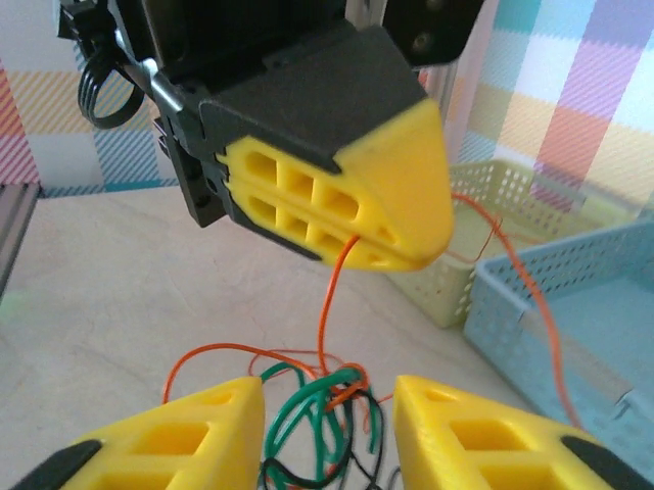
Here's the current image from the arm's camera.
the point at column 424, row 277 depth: 16 in.
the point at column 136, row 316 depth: 15 in.
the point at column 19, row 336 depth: 14 in.
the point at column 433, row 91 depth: 32 in.
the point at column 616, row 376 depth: 10 in.
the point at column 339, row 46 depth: 4 in.
